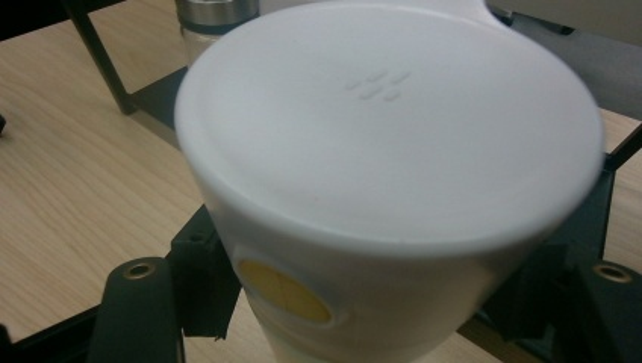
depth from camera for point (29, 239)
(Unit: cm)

Point (29, 239) sits about 18.3 cm away.

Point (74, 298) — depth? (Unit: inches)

Somewhere near 6.4 in.

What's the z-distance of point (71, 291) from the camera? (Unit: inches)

I'd say 6.5 in.

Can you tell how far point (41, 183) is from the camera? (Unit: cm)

Around 21.2 cm.

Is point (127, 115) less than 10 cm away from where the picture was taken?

no

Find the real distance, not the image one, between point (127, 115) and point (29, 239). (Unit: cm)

12.5 cm or so.

